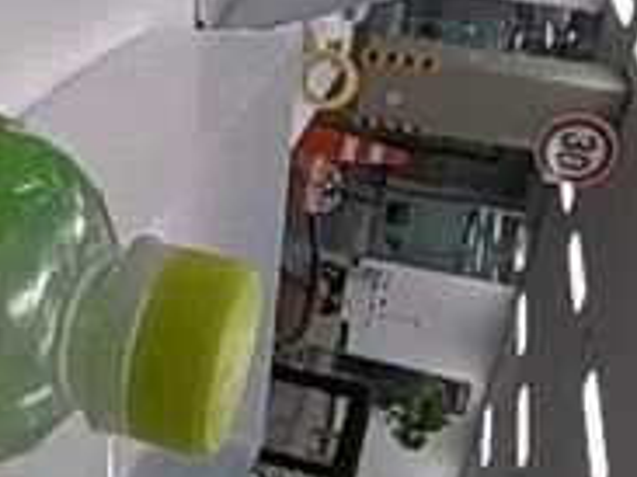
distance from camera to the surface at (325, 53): 1.4 m
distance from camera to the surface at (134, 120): 0.3 m
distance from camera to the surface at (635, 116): 6.5 m
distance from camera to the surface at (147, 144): 0.3 m
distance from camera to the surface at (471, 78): 7.5 m
